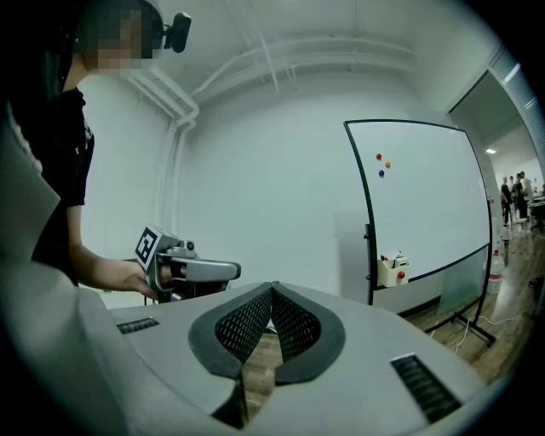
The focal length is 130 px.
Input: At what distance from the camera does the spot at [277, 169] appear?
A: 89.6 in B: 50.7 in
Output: B: 50.7 in
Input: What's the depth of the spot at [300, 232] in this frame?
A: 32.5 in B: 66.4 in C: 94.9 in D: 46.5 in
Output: D: 46.5 in
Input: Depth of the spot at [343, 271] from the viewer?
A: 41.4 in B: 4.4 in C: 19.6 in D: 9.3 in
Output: A: 41.4 in
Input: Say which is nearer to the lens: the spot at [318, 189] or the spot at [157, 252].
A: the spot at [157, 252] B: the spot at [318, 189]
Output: A: the spot at [157, 252]
